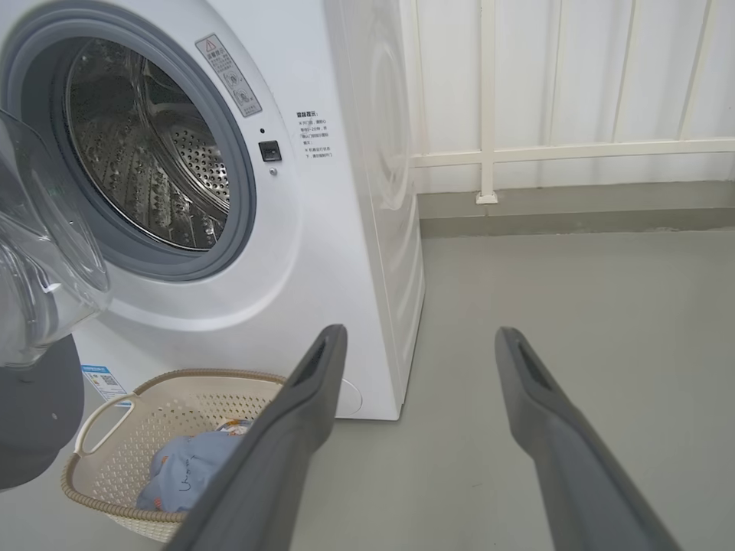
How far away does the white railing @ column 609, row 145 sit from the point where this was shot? 39.6 inches
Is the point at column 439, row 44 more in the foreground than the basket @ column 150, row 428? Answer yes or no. no
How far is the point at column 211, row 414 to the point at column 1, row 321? 14.5 inches
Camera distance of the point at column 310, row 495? 21.0 inches
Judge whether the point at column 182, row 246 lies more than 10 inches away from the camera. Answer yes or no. yes
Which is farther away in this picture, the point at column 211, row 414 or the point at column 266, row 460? the point at column 211, row 414
